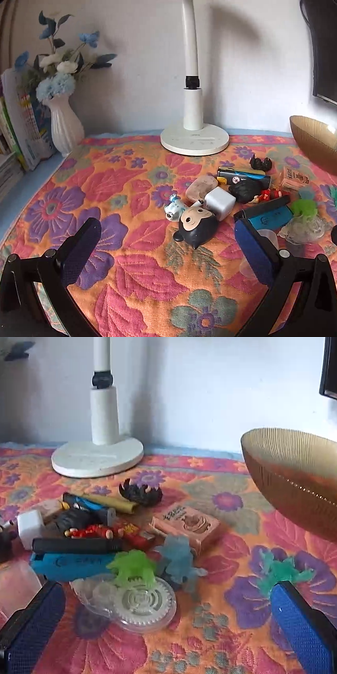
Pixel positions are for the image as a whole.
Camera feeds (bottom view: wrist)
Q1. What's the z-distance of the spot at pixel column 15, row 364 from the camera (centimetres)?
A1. 41.4 centimetres

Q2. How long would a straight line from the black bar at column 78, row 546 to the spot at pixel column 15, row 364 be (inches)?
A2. 20.1 inches

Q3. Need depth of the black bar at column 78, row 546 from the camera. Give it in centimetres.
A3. 19.3 centimetres

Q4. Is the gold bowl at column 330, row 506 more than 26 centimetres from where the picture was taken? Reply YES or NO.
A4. NO

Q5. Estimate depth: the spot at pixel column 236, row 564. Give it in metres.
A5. 0.211 metres

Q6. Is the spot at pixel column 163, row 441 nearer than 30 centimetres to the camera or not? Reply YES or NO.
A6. NO

